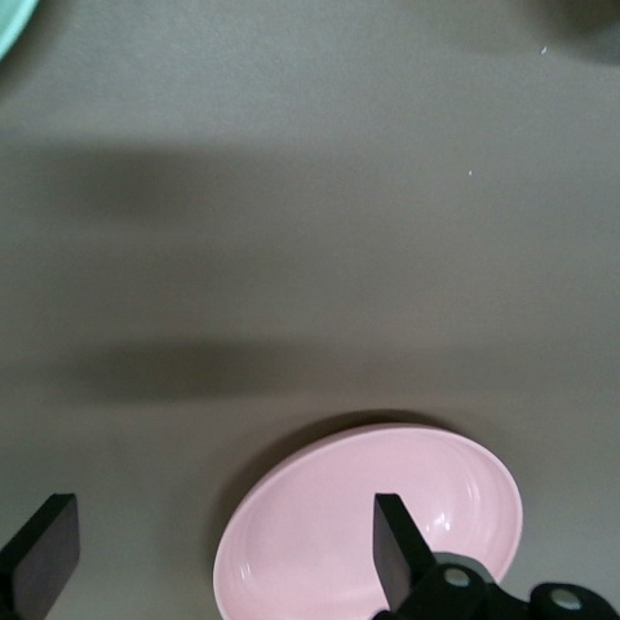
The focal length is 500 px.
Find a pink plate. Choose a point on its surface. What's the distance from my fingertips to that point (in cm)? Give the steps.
Where the fingertips would meet: at (227, 504), depth ≈ 16.4 cm
Pink plate: at (293, 561), depth ≈ 32.6 cm
Forward = object depth − fingertip depth = 32.6 − 16.4 = 16.2 cm
Right of the fingertips ≈ 3.3 cm
Down from the fingertips ≈ 9.9 cm
Straight-line distance = √(forward² + right² + down²) = √(16.2² + 3.3² + 9.9²) = 19.3 cm
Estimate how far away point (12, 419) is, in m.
0.26
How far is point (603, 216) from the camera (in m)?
0.27
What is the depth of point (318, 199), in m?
0.24
